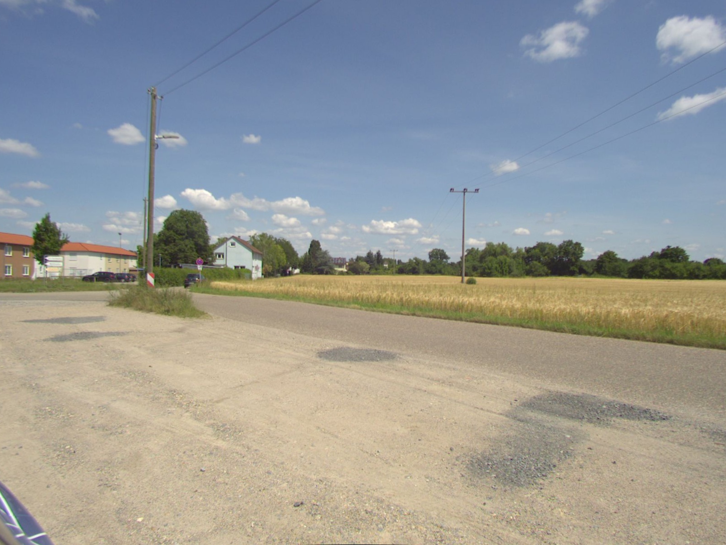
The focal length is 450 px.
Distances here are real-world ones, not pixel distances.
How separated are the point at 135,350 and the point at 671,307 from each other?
12.2 m

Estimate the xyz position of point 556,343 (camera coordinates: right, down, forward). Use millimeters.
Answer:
(3661, 1312, 8619)

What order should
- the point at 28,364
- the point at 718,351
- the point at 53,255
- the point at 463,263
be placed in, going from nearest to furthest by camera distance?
the point at 28,364 < the point at 718,351 < the point at 53,255 < the point at 463,263

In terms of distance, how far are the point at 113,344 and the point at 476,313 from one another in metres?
9.12

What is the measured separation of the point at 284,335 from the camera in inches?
401

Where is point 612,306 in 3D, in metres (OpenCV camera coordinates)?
(6.36, 0.85, 11.62)

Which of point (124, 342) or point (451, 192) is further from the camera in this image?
point (451, 192)

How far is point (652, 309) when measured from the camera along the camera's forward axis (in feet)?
36.0

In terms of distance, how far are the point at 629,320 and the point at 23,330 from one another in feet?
48.9

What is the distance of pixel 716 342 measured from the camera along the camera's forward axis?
27.5ft

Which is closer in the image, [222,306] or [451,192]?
[222,306]

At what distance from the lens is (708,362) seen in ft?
22.3

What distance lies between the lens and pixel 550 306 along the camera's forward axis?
503 inches

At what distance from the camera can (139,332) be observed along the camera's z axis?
10.7 m

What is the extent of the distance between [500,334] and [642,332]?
280 cm

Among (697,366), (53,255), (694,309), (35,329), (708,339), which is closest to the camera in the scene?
(697,366)

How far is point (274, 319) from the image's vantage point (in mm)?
13138

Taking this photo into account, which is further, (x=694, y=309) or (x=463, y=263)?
(x=463, y=263)

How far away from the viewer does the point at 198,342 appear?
9.26 m

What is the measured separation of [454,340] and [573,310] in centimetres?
482

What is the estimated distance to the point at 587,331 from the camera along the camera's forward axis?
33.4ft

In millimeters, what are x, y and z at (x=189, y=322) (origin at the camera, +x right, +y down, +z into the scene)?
(-4990, 1399, 12969)

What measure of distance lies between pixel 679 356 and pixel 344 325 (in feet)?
22.6
